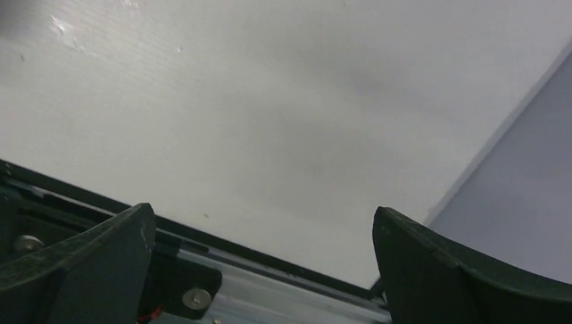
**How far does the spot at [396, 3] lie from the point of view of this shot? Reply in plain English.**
The range from the camera to the spot at [396, 3] is 28.6 centimeters.

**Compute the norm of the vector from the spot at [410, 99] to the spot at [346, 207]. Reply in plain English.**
The distance from the spot at [410, 99] to the spot at [346, 207] is 11.3 centimeters.

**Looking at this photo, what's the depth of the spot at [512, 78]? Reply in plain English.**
Looking through the camera, the spot at [512, 78] is about 32.1 centimeters away.

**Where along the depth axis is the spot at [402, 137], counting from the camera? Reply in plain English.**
Measured from the camera, the spot at [402, 137] is 33.7 centimeters away.

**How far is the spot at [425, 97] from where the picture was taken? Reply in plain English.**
The depth of the spot at [425, 97] is 32.2 centimeters.

